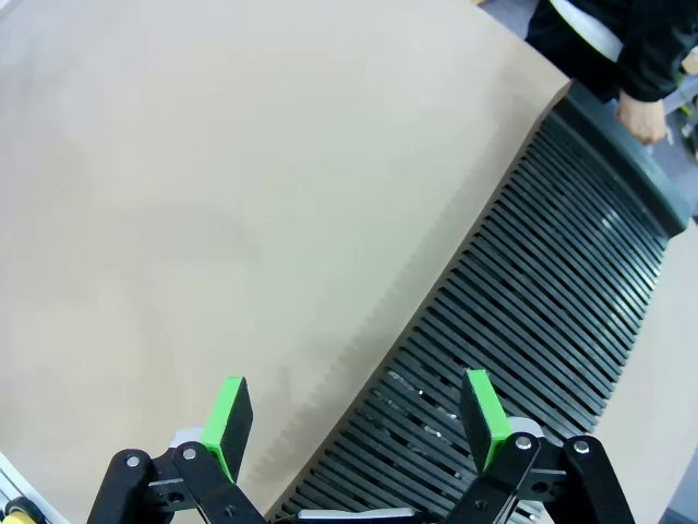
Measured from the camera, the point at [273, 347] is 0.253 m away.
In camera coordinates, the rack at [545, 273] has a depth of 0.270 m.
The distance from the camera to the point at [366, 276] is 0.269 m.
